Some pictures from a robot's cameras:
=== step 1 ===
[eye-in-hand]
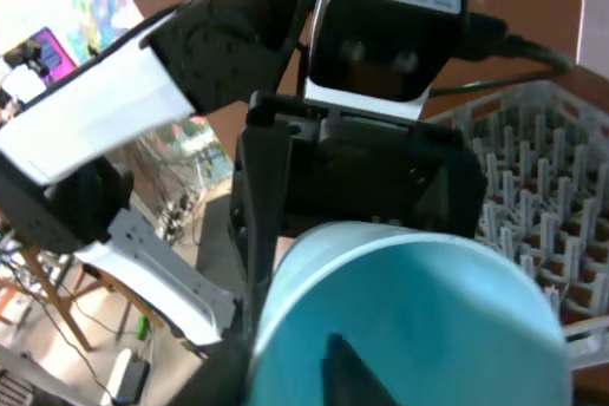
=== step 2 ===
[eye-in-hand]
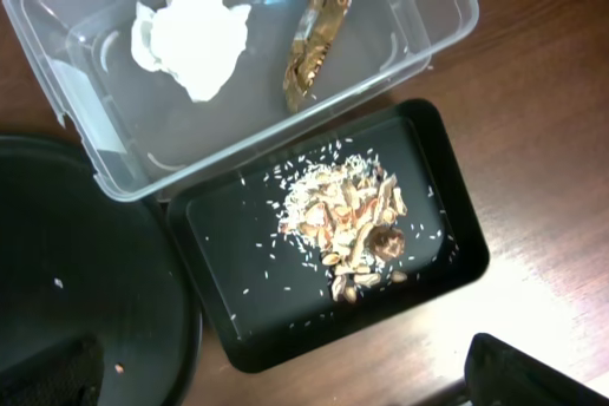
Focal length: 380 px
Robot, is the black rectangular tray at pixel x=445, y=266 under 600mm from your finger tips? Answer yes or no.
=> yes
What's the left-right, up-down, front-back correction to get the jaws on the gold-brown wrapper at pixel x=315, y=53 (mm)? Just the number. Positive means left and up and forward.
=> -29, +58, +313
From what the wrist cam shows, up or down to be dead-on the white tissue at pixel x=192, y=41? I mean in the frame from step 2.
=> up
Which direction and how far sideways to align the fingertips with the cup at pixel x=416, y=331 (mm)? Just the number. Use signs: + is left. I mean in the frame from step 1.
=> -47
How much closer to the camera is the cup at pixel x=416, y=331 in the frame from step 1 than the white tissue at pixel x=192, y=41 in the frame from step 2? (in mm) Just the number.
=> 182
